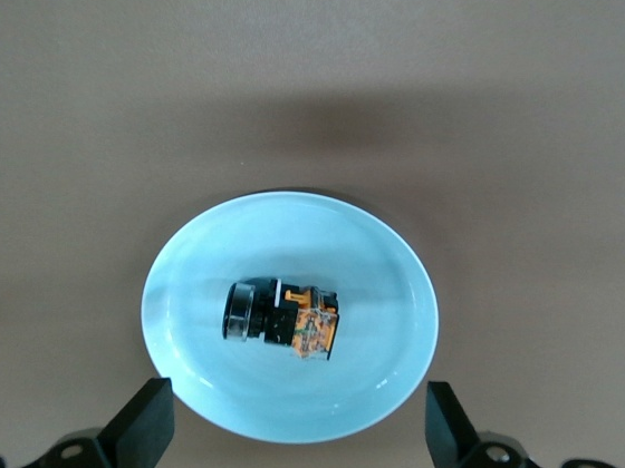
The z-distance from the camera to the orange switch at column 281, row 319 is 0.26 meters.
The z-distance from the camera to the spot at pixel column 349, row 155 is 0.25 meters.
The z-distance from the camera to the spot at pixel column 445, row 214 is 0.26 meters.
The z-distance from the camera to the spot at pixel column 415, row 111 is 0.24 meters.
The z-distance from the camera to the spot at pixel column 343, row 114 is 0.24 meters.
